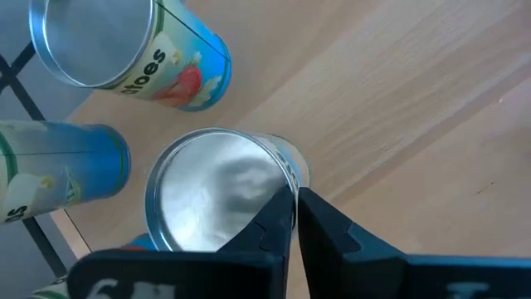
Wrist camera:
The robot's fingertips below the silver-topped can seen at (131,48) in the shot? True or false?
true

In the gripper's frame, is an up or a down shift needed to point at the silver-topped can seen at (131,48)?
up

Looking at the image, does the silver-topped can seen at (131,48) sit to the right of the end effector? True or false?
false

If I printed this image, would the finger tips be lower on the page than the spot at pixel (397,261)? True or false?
false

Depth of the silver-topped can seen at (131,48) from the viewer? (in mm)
122

